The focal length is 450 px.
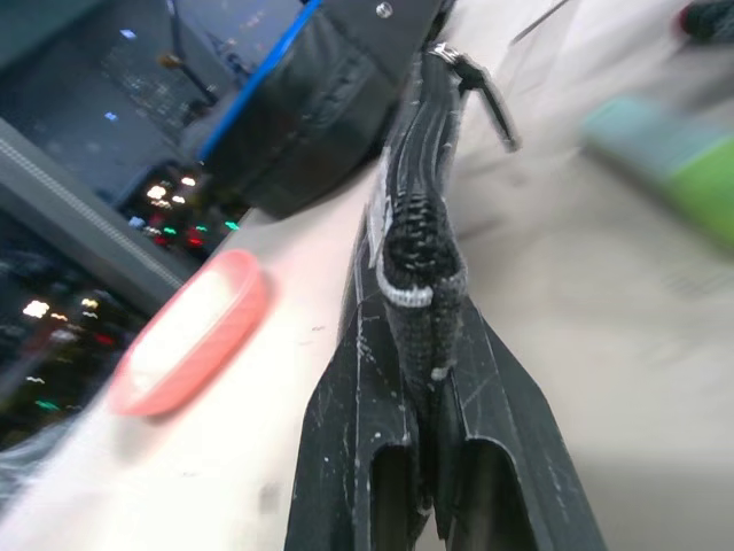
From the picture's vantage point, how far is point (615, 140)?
0.594ft

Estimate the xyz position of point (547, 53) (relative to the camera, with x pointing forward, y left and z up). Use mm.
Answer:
(316, -125, 158)

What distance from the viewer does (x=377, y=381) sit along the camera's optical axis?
0.216ft

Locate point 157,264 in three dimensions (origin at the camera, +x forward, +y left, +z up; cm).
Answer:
(70.7, 32.6, 2.4)

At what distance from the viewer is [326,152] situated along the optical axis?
0.370m

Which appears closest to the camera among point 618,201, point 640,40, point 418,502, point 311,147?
point 418,502

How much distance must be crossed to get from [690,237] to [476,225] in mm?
97

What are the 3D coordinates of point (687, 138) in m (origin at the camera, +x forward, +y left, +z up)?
(0.153, -0.108, 0.048)

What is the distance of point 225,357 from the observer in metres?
0.316

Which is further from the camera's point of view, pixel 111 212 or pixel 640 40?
pixel 111 212

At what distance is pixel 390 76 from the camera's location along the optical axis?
397 mm

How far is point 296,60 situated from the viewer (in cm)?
34.4

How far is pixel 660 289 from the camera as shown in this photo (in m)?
0.137

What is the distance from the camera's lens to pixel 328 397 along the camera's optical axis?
67 millimetres

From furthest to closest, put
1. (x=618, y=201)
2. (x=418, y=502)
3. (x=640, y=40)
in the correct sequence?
1. (x=640, y=40)
2. (x=618, y=201)
3. (x=418, y=502)

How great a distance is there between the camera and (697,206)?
0.136 m

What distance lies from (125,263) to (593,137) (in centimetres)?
68.8

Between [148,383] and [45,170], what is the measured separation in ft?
1.371

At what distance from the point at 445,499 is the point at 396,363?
21mm

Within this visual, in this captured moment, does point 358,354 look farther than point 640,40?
No

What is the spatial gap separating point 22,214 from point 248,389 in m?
0.522

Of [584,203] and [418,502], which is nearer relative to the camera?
[418,502]

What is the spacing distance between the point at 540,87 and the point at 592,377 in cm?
22.0
